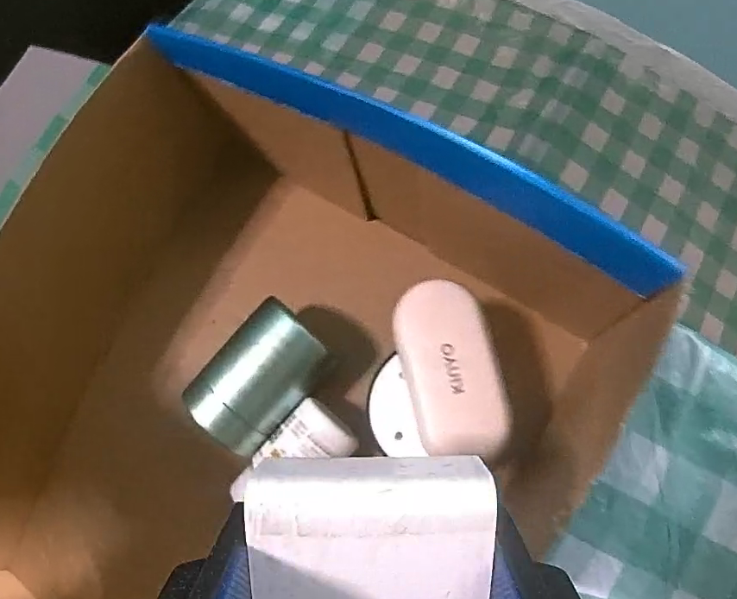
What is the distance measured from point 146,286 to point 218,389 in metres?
0.099

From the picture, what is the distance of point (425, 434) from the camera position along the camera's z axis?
0.617ft

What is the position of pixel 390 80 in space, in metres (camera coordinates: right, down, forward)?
(0.030, -0.313, 0.715)

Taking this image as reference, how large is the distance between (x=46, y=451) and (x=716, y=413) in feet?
1.190

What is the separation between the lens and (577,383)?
0.209 meters

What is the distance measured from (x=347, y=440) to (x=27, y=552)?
0.739 feet

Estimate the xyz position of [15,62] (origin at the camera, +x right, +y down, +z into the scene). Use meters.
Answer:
(-0.647, -0.475, 0.768)

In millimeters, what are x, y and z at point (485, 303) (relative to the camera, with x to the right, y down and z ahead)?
(56, 1, 254)

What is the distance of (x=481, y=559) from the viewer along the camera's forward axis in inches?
3.65

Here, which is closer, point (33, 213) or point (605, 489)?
point (33, 213)

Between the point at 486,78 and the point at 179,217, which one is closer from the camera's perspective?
the point at 179,217

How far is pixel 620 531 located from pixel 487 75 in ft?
2.069

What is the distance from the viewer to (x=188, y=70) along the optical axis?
21.0 centimetres

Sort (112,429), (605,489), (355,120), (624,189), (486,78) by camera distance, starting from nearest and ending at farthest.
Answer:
1. (355,120)
2. (605,489)
3. (112,429)
4. (624,189)
5. (486,78)

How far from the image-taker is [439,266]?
26.3 cm

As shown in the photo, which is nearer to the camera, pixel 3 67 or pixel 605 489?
pixel 605 489

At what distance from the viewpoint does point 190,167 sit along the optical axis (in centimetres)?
26.6

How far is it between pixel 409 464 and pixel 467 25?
760 mm

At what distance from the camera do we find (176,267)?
0.930 feet

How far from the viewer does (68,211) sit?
0.207 m

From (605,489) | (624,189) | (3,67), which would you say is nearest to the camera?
(605,489)

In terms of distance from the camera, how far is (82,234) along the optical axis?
22.1 cm

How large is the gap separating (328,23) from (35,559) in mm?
789
